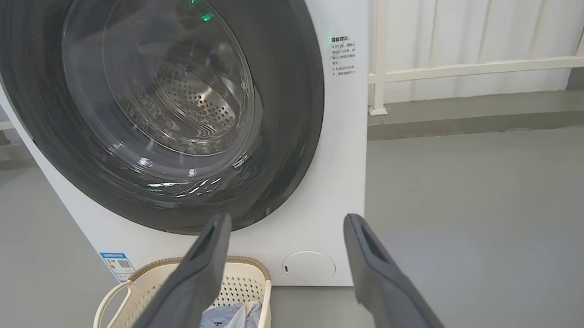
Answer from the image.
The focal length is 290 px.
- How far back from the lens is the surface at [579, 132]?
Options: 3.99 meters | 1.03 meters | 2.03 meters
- 1.03 meters
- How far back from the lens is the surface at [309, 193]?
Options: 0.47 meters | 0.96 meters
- 0.47 meters
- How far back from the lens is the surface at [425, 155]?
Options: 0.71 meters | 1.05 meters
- 1.05 meters
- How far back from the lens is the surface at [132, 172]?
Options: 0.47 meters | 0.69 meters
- 0.47 meters
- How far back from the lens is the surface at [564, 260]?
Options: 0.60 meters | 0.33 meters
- 0.60 meters
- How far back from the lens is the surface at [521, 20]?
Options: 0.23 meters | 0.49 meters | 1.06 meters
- 1.06 meters
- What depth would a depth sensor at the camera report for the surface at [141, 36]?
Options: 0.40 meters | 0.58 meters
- 0.40 meters
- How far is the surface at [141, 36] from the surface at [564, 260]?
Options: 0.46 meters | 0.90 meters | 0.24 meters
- 0.90 meters
